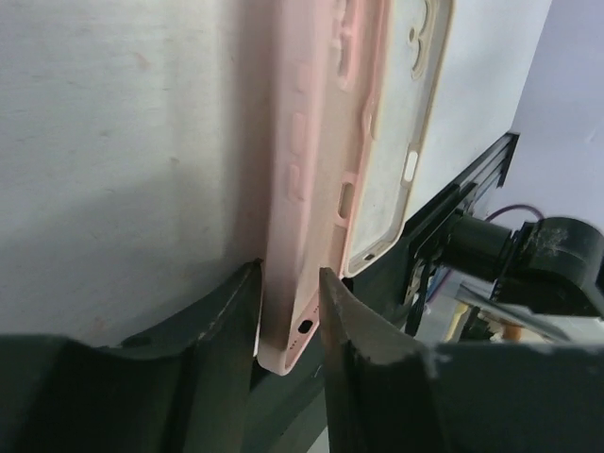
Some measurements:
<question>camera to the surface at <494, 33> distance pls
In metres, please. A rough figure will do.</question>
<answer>0.32 m.</answer>
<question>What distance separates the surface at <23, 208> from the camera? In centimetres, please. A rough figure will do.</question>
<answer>8 cm.</answer>
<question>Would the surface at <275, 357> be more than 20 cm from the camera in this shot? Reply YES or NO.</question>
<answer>NO.</answer>
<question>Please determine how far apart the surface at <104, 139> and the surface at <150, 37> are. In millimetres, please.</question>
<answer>27 mm.</answer>
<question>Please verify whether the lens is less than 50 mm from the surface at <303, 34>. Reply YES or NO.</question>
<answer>NO.</answer>
